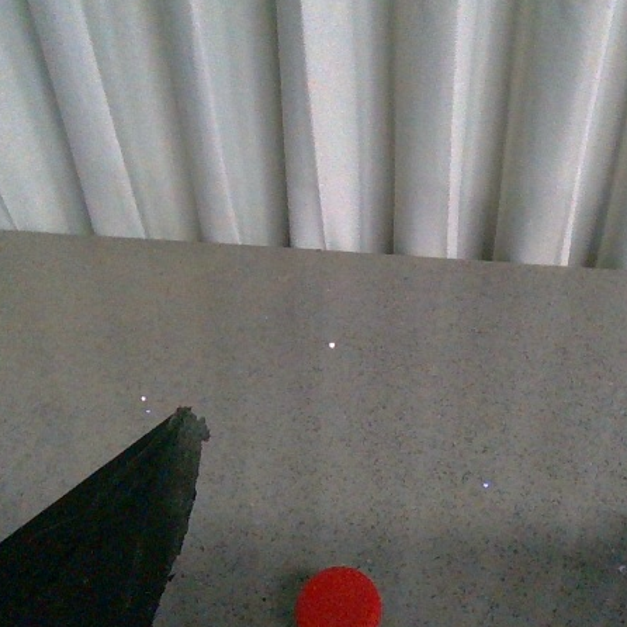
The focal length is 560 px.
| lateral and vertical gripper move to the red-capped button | left: 2 cm and down: 16 cm |
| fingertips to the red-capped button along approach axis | 7 cm |
